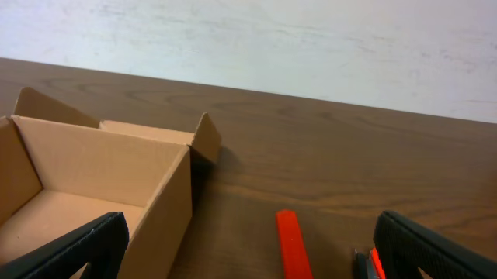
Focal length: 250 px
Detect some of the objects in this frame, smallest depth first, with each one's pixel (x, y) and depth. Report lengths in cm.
- red bar: [296, 265], 24.4 cm
- cardboard box: [63, 168], 28.0 cm

